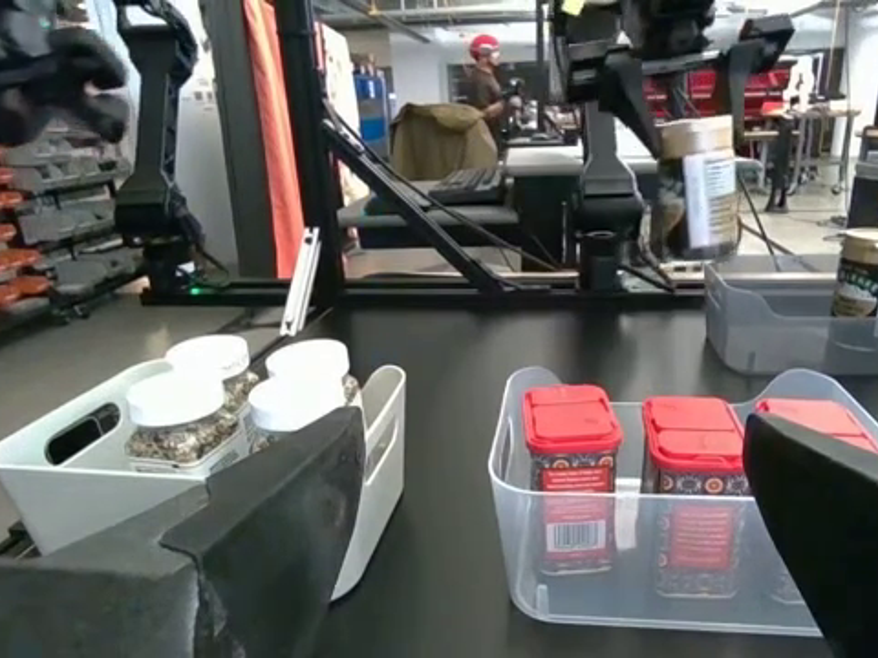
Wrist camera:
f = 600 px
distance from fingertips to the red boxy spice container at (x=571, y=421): 188 millimetres
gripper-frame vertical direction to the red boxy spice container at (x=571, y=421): down
